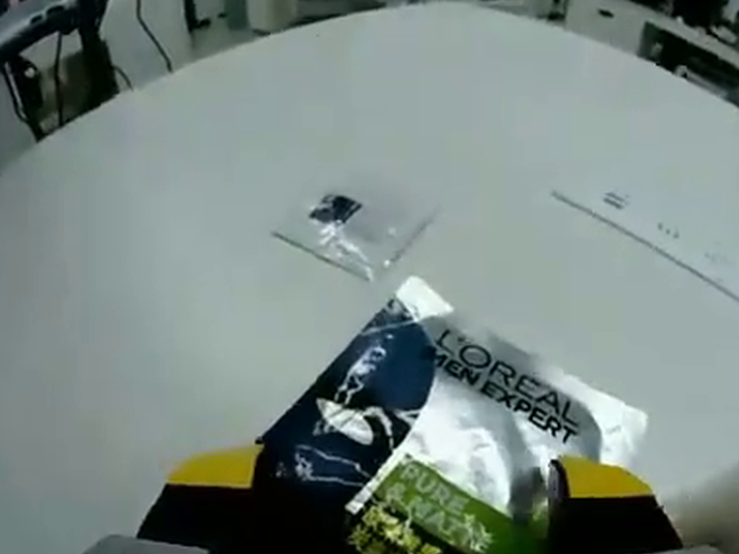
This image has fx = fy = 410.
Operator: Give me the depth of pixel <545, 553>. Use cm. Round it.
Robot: 10 cm.
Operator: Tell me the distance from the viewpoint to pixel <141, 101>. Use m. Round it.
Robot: 0.35 m.
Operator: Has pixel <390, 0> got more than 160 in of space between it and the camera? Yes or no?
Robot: No.
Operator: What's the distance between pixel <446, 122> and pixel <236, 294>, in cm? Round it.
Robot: 21 cm.
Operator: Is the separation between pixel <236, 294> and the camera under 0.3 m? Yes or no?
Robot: Yes.
